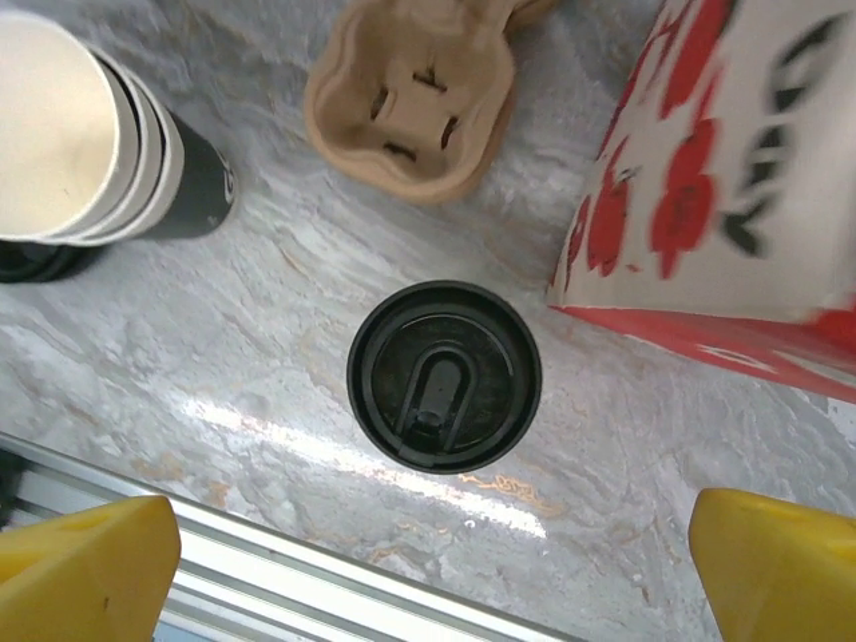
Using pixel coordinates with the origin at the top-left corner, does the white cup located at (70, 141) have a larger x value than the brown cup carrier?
no
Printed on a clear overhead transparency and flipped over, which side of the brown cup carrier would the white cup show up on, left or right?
right
